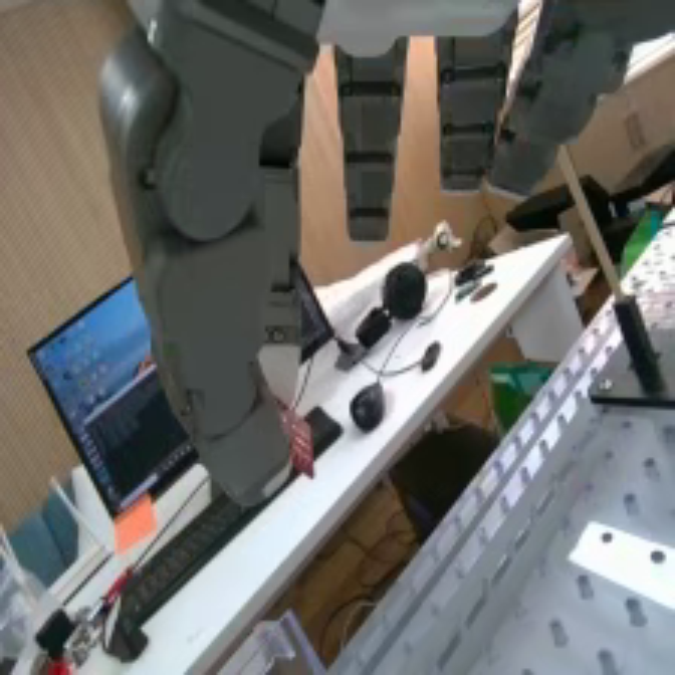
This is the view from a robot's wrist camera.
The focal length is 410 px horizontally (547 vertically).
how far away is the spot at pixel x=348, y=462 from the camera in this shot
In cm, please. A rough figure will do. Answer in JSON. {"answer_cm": 65}
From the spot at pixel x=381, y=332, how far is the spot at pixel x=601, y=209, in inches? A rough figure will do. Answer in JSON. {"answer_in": 76}
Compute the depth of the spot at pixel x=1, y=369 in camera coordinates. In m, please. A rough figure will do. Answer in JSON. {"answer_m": 2.19}
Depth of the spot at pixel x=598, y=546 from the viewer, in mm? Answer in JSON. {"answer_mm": 227}
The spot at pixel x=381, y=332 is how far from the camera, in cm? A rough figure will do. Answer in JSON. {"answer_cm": 103}
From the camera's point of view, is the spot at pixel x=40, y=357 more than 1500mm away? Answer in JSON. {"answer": false}
